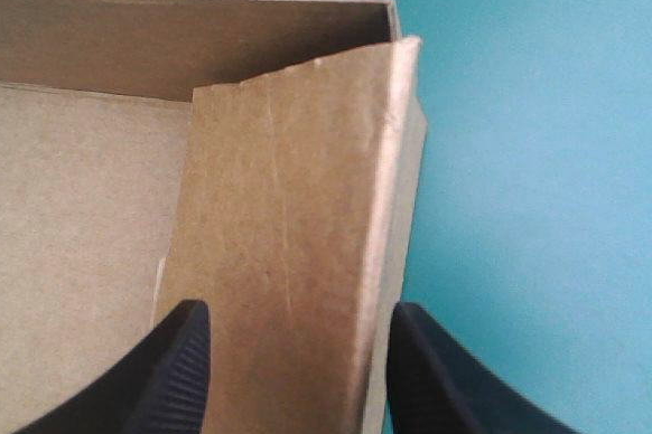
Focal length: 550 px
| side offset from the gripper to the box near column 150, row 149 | Left 6.2 cm |
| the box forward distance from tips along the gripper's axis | 12.6 cm |
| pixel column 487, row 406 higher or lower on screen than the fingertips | Lower |
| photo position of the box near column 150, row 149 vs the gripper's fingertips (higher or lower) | Higher |
